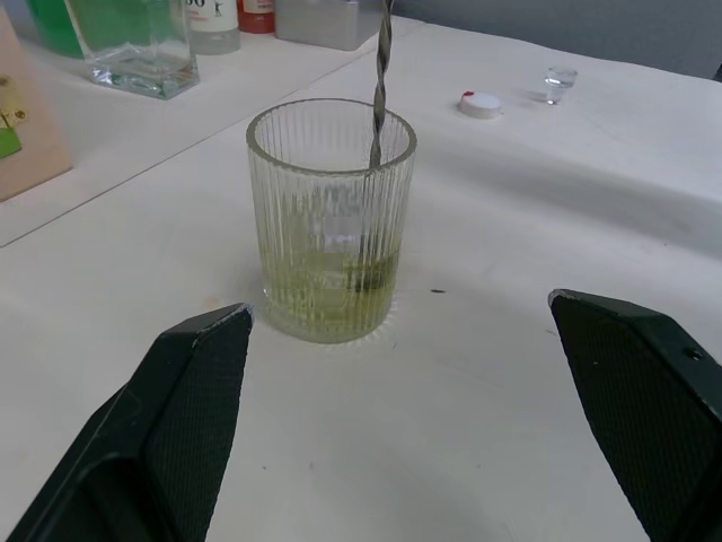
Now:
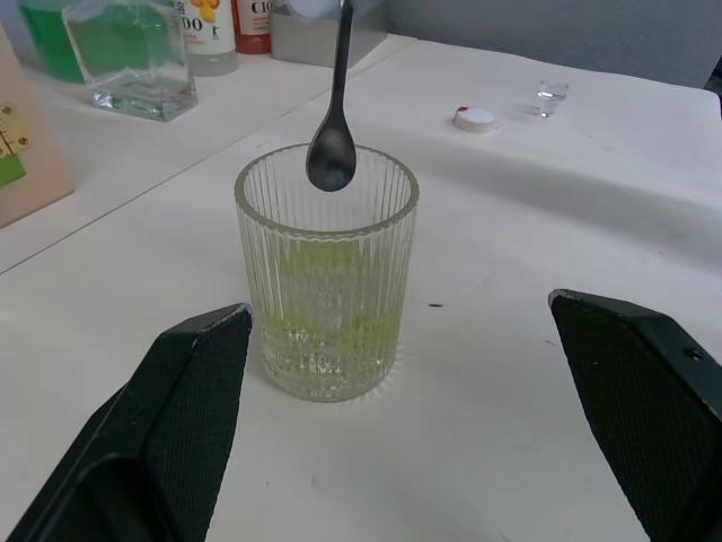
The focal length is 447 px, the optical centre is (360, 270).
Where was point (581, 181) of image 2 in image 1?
[587, 169]
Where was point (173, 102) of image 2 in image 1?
[174, 79]
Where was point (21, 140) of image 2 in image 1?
[18, 113]
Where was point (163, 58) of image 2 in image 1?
[164, 34]
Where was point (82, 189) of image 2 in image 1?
[81, 166]
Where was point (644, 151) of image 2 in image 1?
[651, 141]
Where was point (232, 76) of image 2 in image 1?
[235, 55]
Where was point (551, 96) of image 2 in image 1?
[558, 83]
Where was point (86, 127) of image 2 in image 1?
[85, 103]
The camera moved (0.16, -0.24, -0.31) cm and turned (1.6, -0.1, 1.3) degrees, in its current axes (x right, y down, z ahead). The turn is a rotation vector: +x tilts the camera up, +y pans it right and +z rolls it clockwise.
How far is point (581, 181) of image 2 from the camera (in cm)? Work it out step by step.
Match in image 1: (587, 169)
Lens distortion: small
With the camera's turn undone = (587, 169) rotated by (-1.6, 0.1, -1.3) degrees = (584, 177)
Parallax in y = 177 - 181 = -4 px, too small to triangulate
Depth by eye ≈ 36.0 cm
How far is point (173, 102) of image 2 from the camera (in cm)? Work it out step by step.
Match in image 1: (174, 79)
Lens distortion: small
With the camera's turn undone = (174, 79) rotated by (-1.6, 0.1, -1.3) degrees = (173, 98)
Parallax in y = 98 - 102 = -4 px, too small to triangulate
Depth by eye ≈ 40.6 cm
